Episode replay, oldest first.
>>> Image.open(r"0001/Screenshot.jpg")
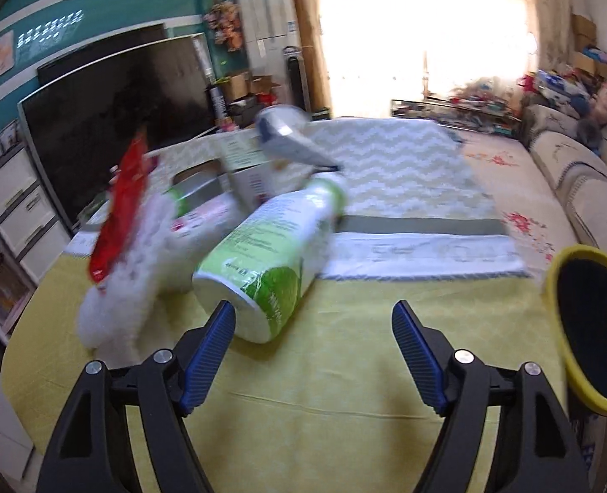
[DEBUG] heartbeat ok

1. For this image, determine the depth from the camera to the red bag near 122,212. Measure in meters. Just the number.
0.132
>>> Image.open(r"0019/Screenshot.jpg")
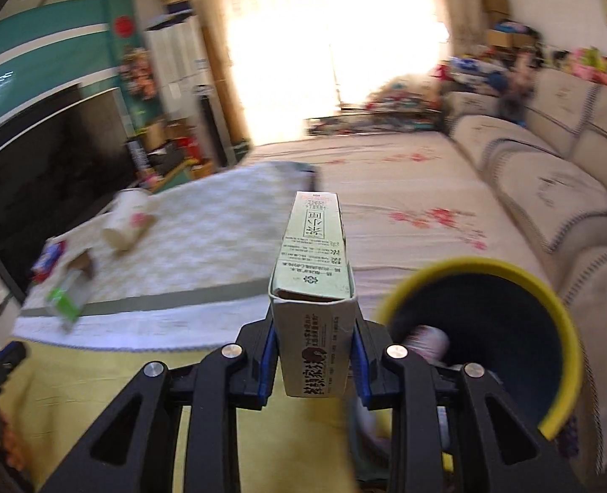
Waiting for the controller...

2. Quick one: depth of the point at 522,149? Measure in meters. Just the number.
0.921
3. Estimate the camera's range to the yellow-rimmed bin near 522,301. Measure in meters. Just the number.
0.220
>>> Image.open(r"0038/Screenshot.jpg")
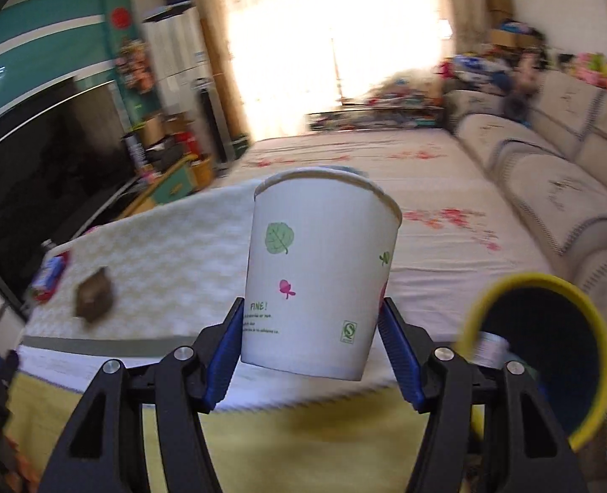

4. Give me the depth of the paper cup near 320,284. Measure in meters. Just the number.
0.088
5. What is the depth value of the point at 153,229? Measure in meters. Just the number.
0.362
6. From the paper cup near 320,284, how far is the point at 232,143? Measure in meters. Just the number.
2.643
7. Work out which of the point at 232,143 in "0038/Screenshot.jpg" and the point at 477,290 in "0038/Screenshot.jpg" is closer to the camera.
point at 477,290 in "0038/Screenshot.jpg"
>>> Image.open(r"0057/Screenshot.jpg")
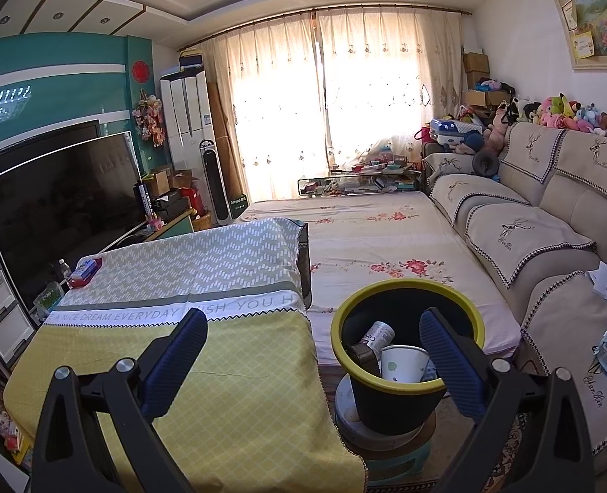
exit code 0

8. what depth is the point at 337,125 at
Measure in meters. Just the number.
2.634
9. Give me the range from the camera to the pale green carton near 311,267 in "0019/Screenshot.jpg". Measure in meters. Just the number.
0.099
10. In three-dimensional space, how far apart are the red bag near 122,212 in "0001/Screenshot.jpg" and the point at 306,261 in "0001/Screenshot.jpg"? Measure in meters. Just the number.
0.123
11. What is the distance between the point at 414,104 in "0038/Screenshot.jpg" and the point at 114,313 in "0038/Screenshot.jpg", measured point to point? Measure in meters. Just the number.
2.577
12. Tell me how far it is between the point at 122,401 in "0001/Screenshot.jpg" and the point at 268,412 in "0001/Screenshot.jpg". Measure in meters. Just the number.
0.087
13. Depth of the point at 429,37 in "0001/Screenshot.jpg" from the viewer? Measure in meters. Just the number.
1.662
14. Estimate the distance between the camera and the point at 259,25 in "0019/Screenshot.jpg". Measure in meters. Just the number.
1.923
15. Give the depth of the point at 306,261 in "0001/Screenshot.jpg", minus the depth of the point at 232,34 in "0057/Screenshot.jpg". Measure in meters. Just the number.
-2.076
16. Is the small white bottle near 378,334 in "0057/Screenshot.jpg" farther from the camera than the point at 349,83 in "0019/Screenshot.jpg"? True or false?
false
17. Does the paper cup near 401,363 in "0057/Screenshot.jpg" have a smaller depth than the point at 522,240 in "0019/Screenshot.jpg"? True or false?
true
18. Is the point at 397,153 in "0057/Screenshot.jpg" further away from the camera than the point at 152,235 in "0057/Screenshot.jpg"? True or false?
true
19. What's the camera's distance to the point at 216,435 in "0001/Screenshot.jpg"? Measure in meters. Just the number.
0.114
